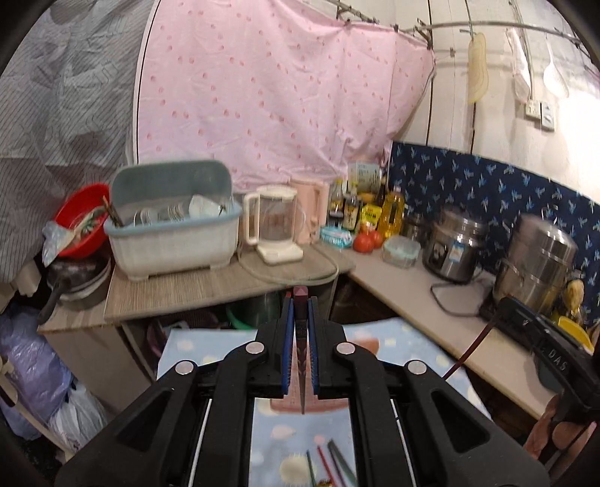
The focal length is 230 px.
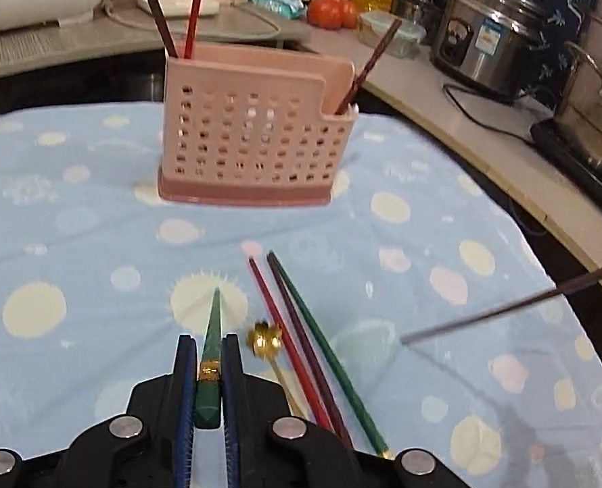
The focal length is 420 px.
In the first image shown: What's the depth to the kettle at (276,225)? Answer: about 0.760 metres
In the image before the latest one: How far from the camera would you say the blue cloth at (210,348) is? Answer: about 0.465 metres
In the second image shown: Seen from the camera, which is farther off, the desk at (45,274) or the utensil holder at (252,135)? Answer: the utensil holder
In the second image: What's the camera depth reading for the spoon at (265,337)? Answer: about 0.301 metres
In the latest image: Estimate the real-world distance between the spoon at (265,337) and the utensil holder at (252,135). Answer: about 0.179 metres
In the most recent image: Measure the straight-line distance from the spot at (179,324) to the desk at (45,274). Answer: about 0.119 metres
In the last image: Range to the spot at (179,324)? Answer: about 0.296 metres
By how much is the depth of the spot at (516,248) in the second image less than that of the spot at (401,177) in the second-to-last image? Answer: 0.702 metres
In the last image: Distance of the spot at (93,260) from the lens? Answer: about 0.313 metres
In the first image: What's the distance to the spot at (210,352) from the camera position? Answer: about 0.455 metres
